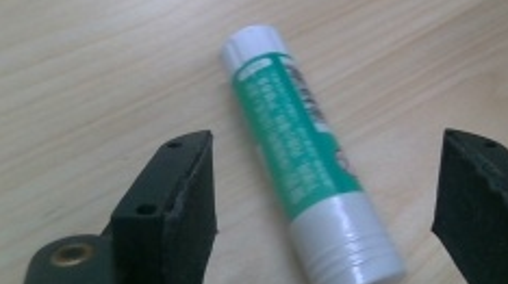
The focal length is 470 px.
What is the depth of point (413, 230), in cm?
15.7
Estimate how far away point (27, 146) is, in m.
0.168
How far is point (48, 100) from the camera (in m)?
0.179
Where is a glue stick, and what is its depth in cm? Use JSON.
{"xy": [344, 248], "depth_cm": 13.2}
